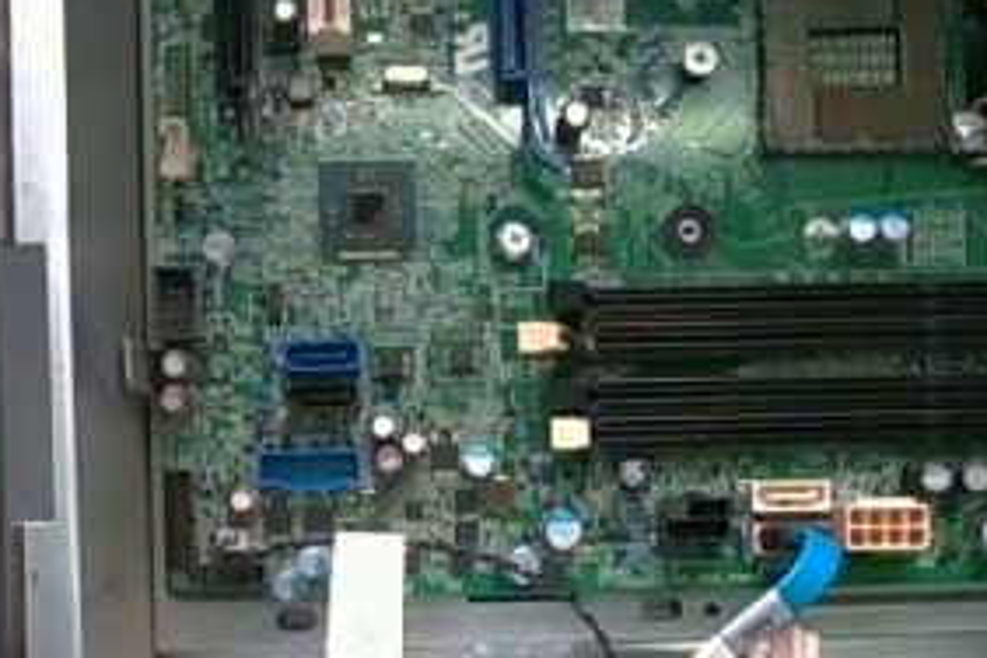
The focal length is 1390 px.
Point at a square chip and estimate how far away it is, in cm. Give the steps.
Location: (852, 36)
Edge pixels: (764, 63), (946, 63)
Size in pixels = 946 − 764 = 182 px
Physical size ≈ 4.1 cm
Depth = focal length × physical size ÷ size in pixels = 1390 × 4.1 ÷ 182 = 31.3 cm
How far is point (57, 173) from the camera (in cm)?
16.1
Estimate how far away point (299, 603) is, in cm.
31.8
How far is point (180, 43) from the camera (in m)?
0.312
